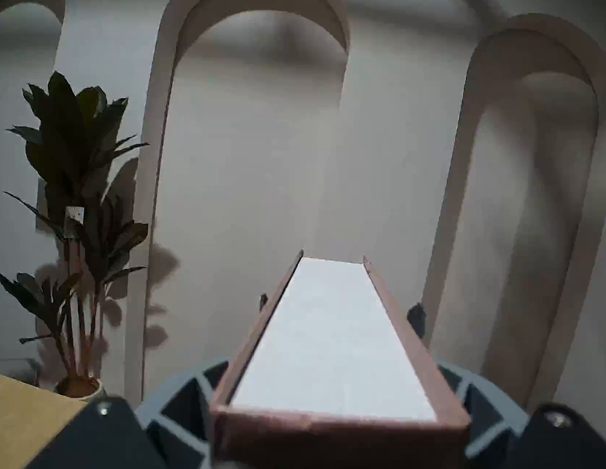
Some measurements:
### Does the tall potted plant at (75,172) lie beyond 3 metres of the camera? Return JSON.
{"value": false}

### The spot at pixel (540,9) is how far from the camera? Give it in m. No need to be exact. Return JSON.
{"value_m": 1.3}

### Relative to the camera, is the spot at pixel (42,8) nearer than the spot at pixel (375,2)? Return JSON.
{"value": false}

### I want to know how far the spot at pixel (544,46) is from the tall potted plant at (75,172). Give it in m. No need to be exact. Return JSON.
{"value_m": 2.1}

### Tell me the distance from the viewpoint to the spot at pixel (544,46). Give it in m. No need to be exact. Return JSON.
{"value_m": 1.5}

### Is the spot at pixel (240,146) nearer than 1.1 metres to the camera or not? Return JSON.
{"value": false}

